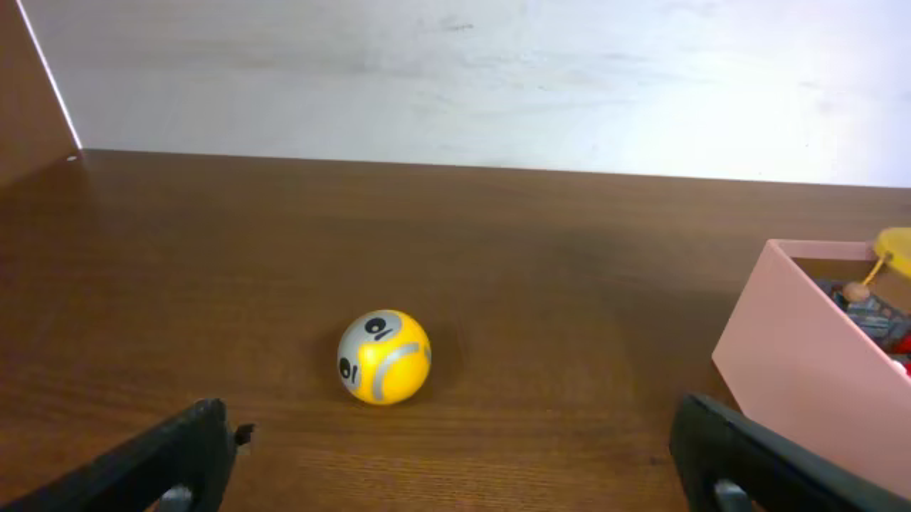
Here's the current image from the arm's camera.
For lining up with the yellow ball, which lateral direction is correct for the gripper? left
The box at pixel column 817, row 384 left of the hand? No.
Would a 32 centimetres advance along the gripper axis move the fingertips beyond the level of the yellow ball? Yes.
